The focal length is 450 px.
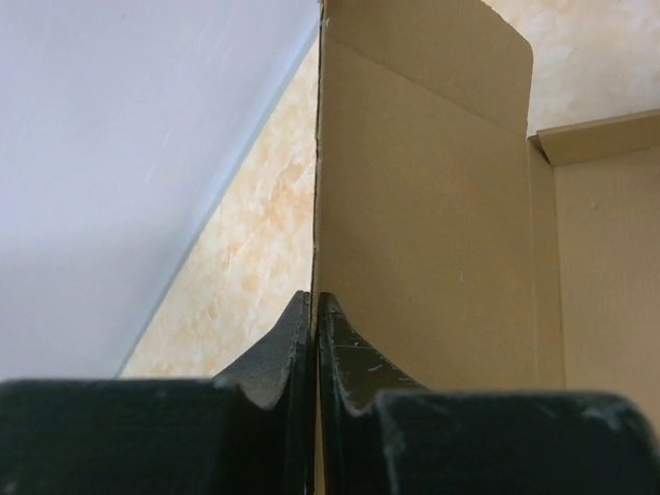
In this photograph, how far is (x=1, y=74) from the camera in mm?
370

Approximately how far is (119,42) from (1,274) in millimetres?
283

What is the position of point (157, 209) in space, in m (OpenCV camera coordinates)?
(-0.219, -0.048, 0.555)

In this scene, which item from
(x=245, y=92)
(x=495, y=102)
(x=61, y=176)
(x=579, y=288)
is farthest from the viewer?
(x=245, y=92)

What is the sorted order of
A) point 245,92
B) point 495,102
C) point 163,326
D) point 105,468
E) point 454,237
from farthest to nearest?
point 163,326 → point 245,92 → point 495,102 → point 454,237 → point 105,468

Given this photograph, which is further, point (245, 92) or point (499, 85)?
point (245, 92)

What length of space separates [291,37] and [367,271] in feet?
1.46

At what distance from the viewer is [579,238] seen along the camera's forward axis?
0.33 m

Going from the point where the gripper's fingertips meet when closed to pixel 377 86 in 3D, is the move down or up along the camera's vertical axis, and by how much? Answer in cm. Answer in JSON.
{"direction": "up", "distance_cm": 8.6}

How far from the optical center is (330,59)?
16.7 cm

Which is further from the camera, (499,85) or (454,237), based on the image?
(499,85)

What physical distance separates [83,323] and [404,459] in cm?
65.6

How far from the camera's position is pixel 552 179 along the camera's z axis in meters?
0.34

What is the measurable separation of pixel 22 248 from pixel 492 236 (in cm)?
48.1

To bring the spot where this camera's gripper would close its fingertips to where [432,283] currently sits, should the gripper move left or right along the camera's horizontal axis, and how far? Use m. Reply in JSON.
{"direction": "right", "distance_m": 0.051}

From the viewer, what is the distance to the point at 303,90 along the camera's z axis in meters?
0.52

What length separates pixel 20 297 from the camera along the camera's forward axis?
0.50 meters

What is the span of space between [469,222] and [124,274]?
0.50 m

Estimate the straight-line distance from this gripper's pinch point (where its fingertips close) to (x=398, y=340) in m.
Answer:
0.05

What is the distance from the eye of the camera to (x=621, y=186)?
0.32m

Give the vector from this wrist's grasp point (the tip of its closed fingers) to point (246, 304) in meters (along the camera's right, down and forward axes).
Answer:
(-0.093, 0.048, 0.375)

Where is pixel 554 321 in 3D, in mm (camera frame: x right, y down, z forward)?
(158, 52, 319)

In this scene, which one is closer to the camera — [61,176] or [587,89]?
[587,89]

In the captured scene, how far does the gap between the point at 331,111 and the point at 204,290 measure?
450 millimetres

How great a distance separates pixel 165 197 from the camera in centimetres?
55.2

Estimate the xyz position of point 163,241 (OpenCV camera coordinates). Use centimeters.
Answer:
(-22.5, -0.8, 59.2)

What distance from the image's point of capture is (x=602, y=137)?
12.34 inches
